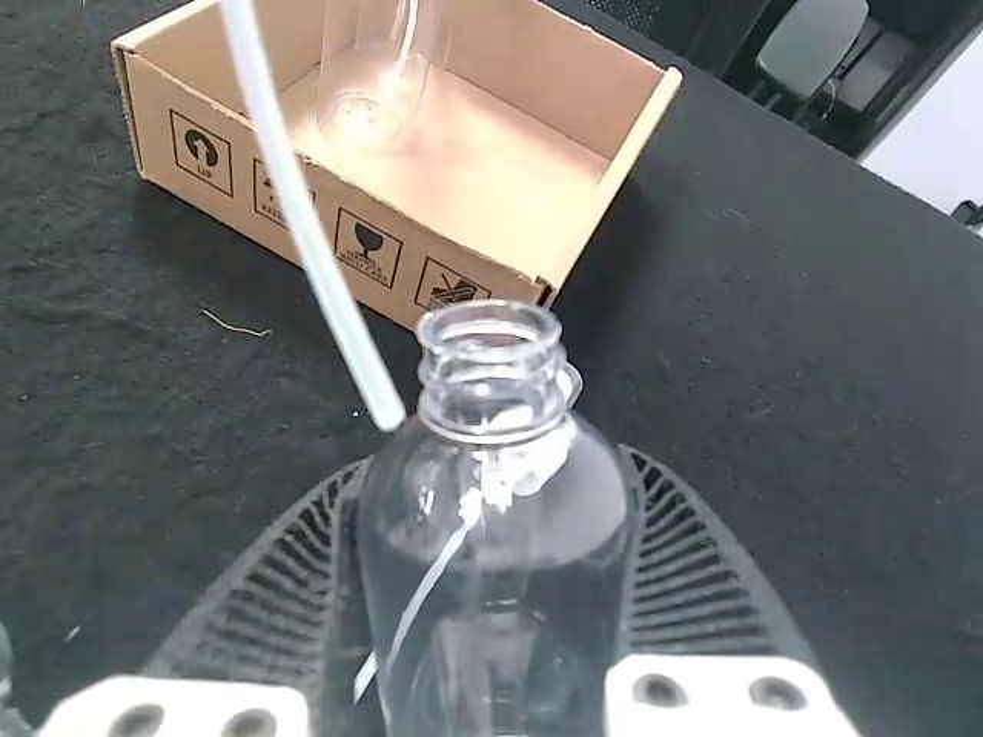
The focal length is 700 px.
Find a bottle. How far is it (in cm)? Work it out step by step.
Position in the image: (384, 45)
Endpoints: (320, 75), (429, 75)
Apparent span = 429 - 320 = 109 px
True span ~ 4.4 cm
Distance = focal length * true span / apparent span = 700 * 4.4 / 109 = 28.3 cm
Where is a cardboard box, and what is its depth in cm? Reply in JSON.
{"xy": [541, 114], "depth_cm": 31.4}
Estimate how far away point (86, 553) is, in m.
0.177
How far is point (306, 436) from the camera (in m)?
0.208
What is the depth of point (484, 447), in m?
0.098
